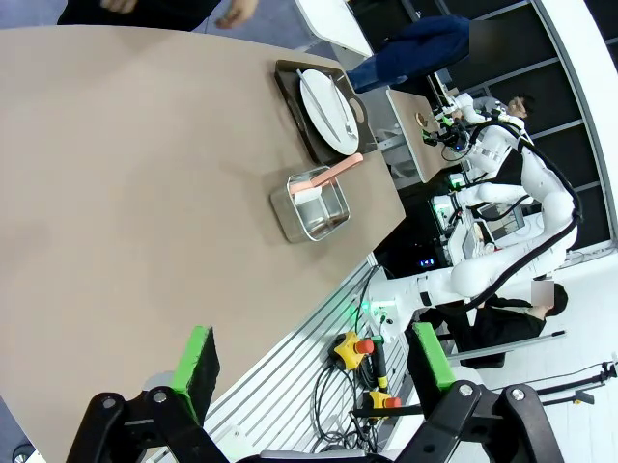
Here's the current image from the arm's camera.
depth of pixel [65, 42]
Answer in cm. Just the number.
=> 36
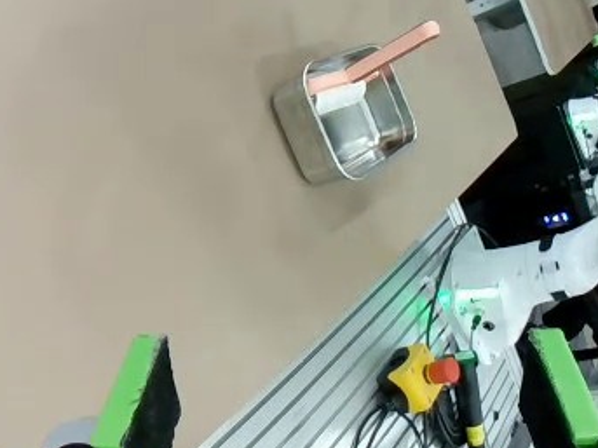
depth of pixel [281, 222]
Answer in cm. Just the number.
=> 61
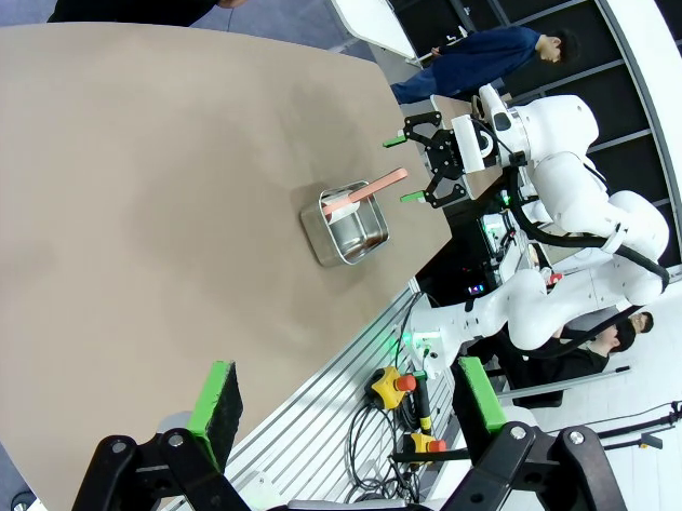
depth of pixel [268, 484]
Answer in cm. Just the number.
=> 60
